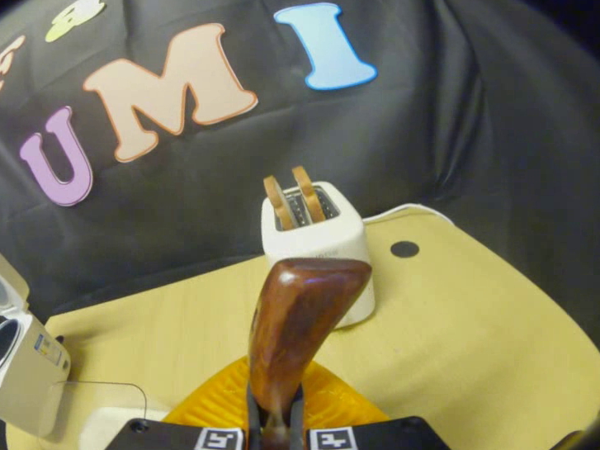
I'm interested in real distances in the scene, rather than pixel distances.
How far would I have to move to get from point [281, 383] to point [240, 226] in a straight line?
Answer: Around 579 mm
From this vantage point, how far off is point [199, 282]?
Answer: Around 525 mm
Along the viewing direction, how far away is point [466, 351]?
Answer: Around 259 mm
